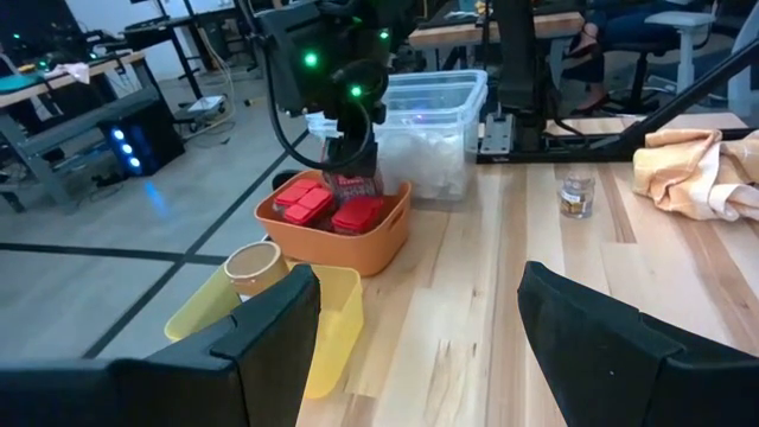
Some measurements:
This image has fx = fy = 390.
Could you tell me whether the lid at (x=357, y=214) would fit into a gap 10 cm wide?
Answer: Yep.
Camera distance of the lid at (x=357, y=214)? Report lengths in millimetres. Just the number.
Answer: 505
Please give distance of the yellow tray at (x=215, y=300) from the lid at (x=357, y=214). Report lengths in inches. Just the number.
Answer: 8.1
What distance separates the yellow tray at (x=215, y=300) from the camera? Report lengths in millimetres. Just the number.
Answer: 465
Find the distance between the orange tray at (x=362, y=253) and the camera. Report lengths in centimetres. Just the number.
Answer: 50.6
